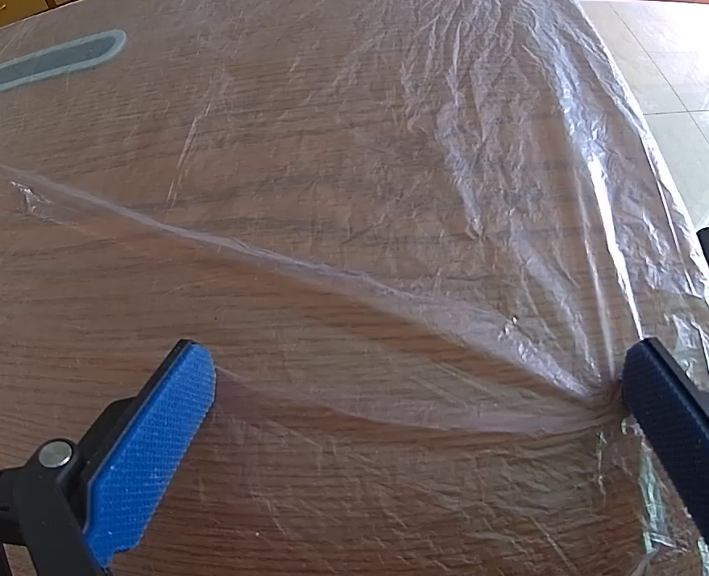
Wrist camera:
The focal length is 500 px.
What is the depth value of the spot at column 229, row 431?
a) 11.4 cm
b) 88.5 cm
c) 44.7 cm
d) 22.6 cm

a) 11.4 cm

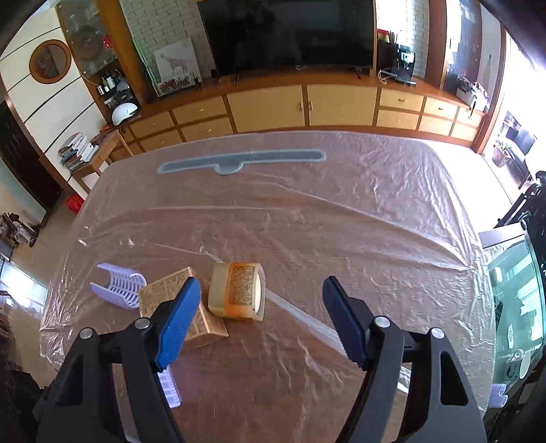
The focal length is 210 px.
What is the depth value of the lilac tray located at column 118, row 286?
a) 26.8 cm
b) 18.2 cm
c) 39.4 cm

b) 18.2 cm

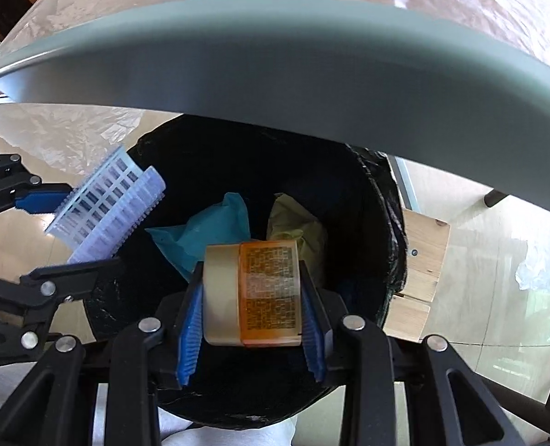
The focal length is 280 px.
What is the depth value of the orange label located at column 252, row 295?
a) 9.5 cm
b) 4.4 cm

a) 9.5 cm

